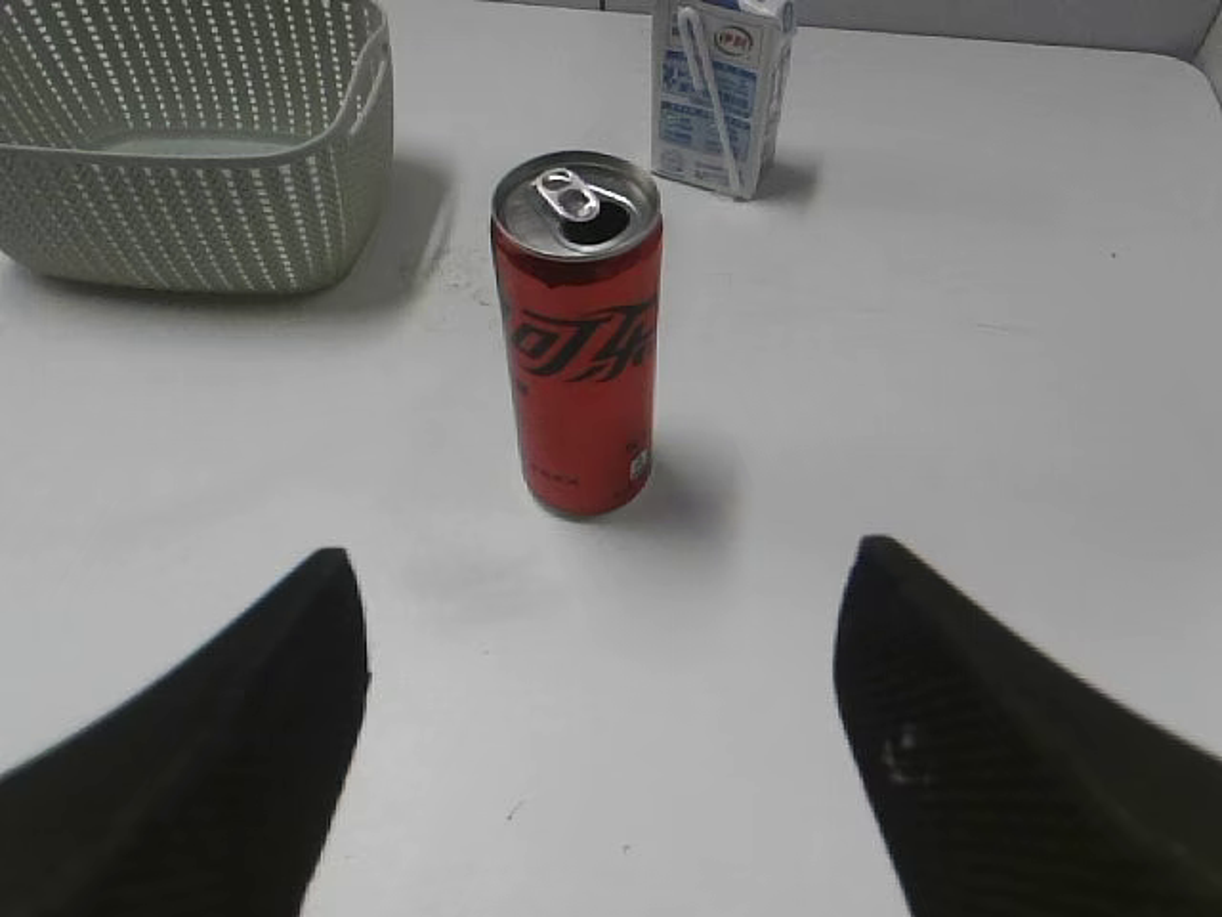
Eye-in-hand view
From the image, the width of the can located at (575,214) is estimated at 5cm.
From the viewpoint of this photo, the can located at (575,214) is 29cm away.
